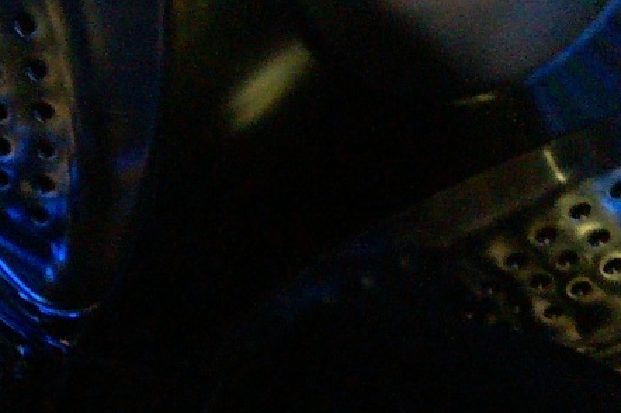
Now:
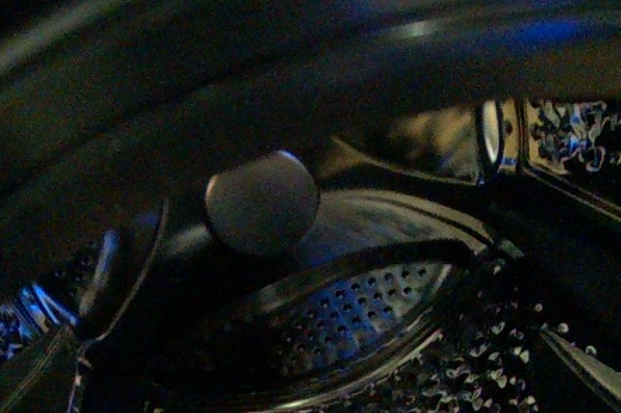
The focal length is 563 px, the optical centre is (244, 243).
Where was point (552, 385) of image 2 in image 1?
on the gripper
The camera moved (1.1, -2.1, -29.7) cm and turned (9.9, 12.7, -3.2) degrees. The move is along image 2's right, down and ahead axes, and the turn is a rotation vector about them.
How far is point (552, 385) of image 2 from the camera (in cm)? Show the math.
Match in image 1: it moves with the camera, so can't triangulate
Estimated depth ≈ 9.3 cm
